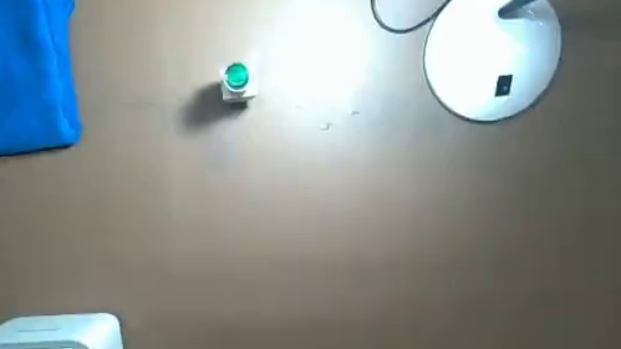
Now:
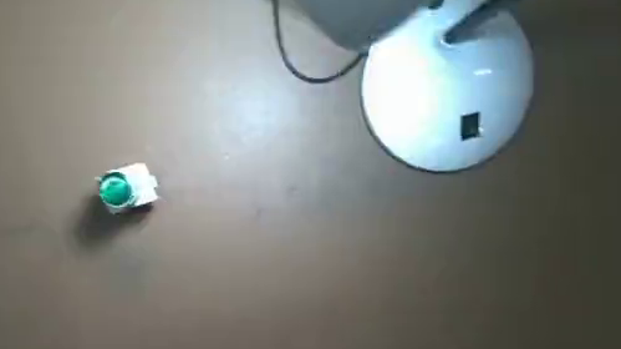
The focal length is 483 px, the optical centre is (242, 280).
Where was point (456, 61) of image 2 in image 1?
[503, 33]
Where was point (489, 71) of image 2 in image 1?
[527, 44]
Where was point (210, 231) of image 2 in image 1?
[288, 133]
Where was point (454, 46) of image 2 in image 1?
[505, 21]
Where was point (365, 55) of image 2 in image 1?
[436, 16]
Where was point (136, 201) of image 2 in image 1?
[246, 91]
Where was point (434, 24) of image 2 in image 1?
[493, 1]
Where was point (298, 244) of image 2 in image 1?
[352, 157]
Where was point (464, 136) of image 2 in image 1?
[498, 93]
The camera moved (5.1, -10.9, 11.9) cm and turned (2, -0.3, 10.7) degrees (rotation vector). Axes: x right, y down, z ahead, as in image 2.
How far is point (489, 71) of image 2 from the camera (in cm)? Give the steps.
Match in image 1: (527, 44)
Lens distortion: small
Without the rotation = (527, 44) rotated by (-2, 0.3, -10.7) degrees = (479, 16)
Parallax in y = 16 − 71 = -55 px
Pixels from centre = 16 − 280 = -264 px
Depth = (focal length × move down − pixels from centre × move ahead) ÷ parallax = (483 × (-10.9) − (-264) × 11.9) ÷ (-55) = (-5264.7 − (-3141.6)) ÷ (-55) = -2123.1 ÷ (-55) = 38.6 cm
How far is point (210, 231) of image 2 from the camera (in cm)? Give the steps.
Match in image 1: (288, 133)
Lens distortion: small
Without the rotation = (288, 133) rotated by (-2, 0.3, -10.7) degrees = (264, 145)
Parallax in y = 145 − 231 = -86 px
Pixels from centre = 145 − 280 = -135 px
Depth = (focal length × move down − pixels from centre × move ahead) ÷ parallax = (483 × (-10.9) − (-135) × 11.9) ÷ (-86) = (-5264.7 − (-1606.5)) ÷ (-86) = -3658.2 ÷ (-86) = 42.5 cm
